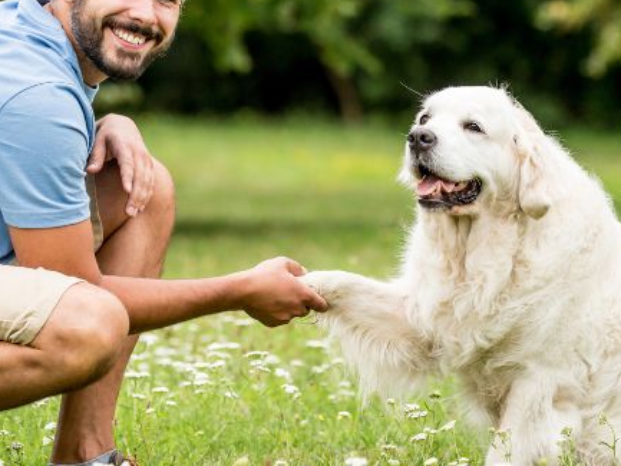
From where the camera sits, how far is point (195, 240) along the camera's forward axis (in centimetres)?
1174

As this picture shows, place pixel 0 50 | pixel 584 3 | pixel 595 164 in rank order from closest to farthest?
1. pixel 0 50
2. pixel 584 3
3. pixel 595 164

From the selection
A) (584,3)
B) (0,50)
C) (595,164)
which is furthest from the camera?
(595,164)

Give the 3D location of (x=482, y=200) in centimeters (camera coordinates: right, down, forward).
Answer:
(54, -10, 441)

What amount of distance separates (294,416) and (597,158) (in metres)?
21.6

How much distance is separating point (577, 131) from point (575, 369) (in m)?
28.5

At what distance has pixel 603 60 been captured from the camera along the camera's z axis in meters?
17.3

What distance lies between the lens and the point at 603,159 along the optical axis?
25.5 metres

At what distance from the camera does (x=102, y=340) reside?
3705mm

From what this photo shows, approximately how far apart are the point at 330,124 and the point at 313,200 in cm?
1566

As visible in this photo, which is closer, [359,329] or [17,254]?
[17,254]

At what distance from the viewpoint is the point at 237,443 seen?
475cm

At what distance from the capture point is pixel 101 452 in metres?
4.20

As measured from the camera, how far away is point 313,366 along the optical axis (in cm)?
597

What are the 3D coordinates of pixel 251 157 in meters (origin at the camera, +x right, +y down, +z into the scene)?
(-1.01, -1.30, 23.89)

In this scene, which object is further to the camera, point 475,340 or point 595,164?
point 595,164

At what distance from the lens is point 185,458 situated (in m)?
4.55

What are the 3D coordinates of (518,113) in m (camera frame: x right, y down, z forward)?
(0.65, -0.37, 4.42)

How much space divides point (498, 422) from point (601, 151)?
23652 millimetres

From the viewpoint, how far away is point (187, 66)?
33.3 metres

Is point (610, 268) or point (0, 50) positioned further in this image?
point (610, 268)

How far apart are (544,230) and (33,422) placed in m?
1.88

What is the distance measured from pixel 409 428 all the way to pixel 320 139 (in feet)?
77.2
